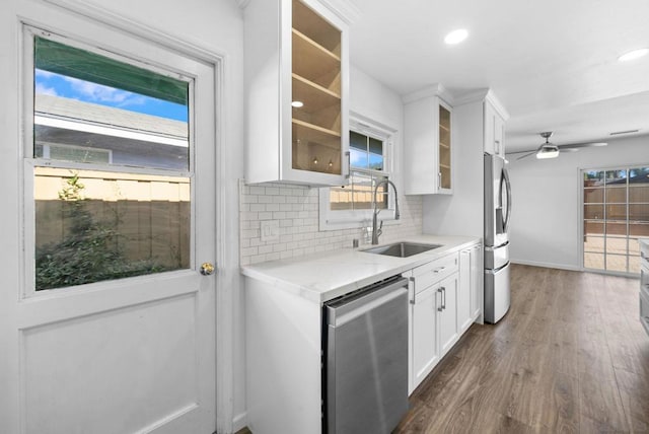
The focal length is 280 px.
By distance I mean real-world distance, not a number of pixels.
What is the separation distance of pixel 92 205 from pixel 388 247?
2166mm

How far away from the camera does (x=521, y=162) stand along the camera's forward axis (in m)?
6.13

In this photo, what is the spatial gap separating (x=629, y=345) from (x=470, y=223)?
1.68 m

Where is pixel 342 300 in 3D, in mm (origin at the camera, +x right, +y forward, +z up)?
(81, 1291, -382)

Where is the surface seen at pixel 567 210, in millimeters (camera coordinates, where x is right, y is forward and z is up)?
(4848, 5645, 132)

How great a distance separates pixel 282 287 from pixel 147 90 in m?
1.16

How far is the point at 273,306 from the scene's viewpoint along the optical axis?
1.44m

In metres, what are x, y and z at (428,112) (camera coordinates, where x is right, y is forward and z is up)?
(1.10, 3.00, 1.12)

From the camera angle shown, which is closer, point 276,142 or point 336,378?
point 336,378

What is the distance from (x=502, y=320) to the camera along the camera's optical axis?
3182 millimetres

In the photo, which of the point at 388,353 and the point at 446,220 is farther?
the point at 446,220

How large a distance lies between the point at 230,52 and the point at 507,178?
316cm

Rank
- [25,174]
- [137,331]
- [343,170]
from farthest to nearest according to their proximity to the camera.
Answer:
[343,170] > [137,331] > [25,174]

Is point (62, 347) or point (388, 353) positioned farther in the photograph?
point (388, 353)

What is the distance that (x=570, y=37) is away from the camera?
205 centimetres

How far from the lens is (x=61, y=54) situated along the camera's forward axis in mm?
1149

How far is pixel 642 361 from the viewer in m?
2.29

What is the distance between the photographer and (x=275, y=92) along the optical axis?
57.2 inches

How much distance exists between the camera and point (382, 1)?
1.72 metres

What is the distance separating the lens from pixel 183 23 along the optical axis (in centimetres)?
141

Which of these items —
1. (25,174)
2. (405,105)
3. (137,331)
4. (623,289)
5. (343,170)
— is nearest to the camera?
(25,174)

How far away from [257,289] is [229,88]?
113 centimetres

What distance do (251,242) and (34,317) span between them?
95 centimetres
